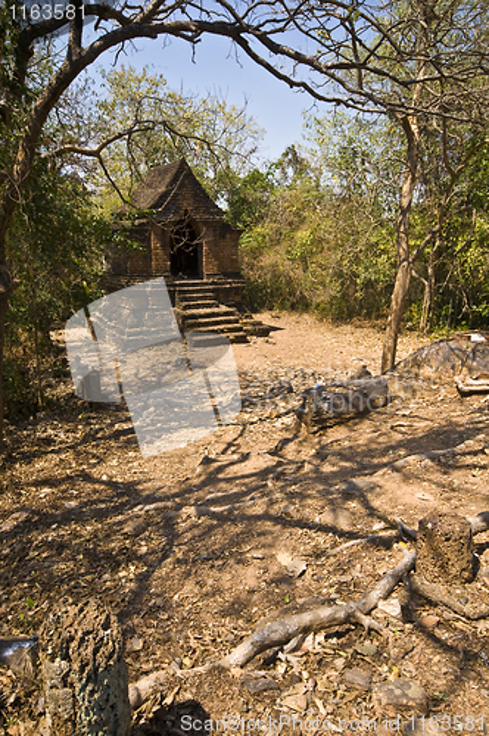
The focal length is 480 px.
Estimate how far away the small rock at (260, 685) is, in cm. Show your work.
Opposite edges: (245, 687), (277, 683)
Actual size ≈ 18.2 cm
Size in the image = √((277 − 245)² + (687 − 683)²) = 32 px
Distance = focal length × actual size / size in the image = 480 × 18.2 / 32 = 273.0 cm
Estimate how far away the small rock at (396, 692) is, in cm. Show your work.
Opposite edges: (372, 693), (426, 696)
Actual size ≈ 27.3 cm
Size in the image = √((426 − 372)² + (696 − 693)²) = 54 px
Distance = focal length × actual size / size in the image = 480 × 27.3 / 54 = 242.7 cm
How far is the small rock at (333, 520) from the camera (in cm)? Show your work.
Opposite edges: (319, 515), (352, 525)
Actual size ≈ 29.4 cm
Size in the image = √((352 − 319)² + (525 − 515)²) = 34 px
Distance = focal length × actual size / size in the image = 480 × 29.4 / 34 = 415.1 cm
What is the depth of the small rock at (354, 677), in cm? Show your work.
Opposite edges: (342, 679), (371, 679)
Actual size ≈ 15.8 cm
Size in the image = 371 − 342 = 29 px
Distance = focal length × actual size / size in the image = 480 × 15.8 / 29 = 261.5 cm
